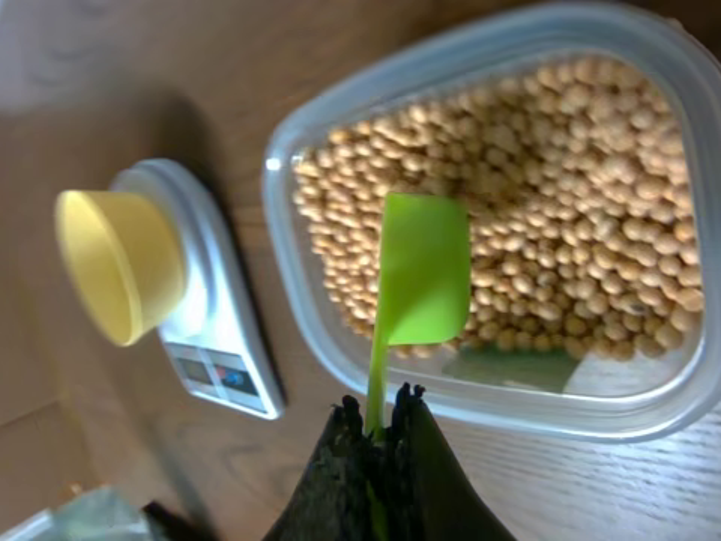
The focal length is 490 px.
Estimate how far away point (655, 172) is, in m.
0.13
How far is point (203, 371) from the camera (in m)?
0.44
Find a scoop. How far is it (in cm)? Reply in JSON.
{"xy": [424, 245], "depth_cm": 12.0}
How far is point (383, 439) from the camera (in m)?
0.08
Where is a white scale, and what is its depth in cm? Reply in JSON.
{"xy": [211, 329], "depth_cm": 39.4}
